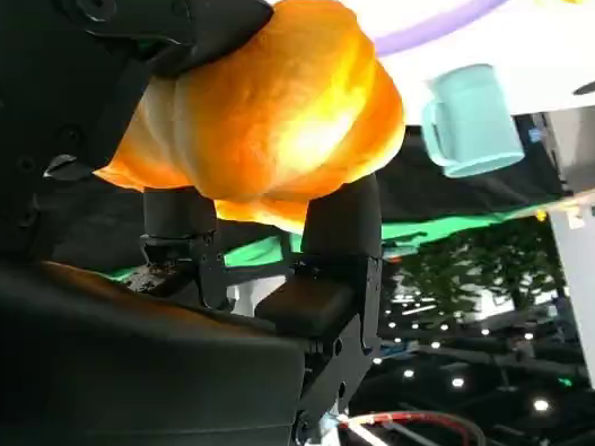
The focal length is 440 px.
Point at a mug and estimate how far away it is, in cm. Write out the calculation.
Pixel: (471, 136)
Endpoints: (424, 138), (507, 108)
Span in pixels = √((507 - 424)² + (138 - 108)²) = 88 px
Actual span ≈ 8.2 cm
Depth = focal length · actual span / span in pixels = 440 · 8.2 / 88 = 41.0 cm
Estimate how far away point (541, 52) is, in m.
0.423
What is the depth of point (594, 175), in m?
1.917
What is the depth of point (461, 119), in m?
0.421
